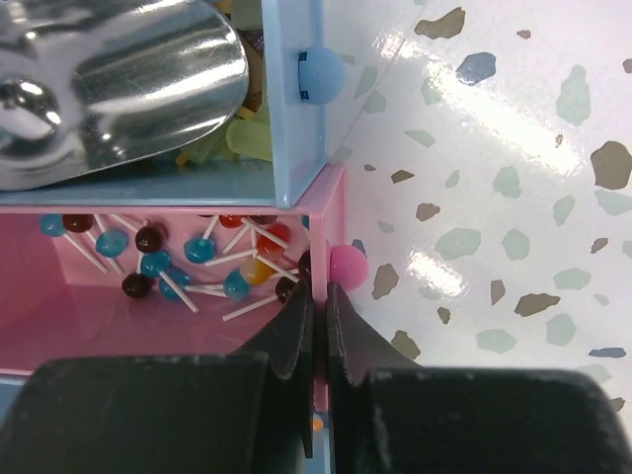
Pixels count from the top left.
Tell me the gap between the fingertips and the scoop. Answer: 10.3 centimeters.
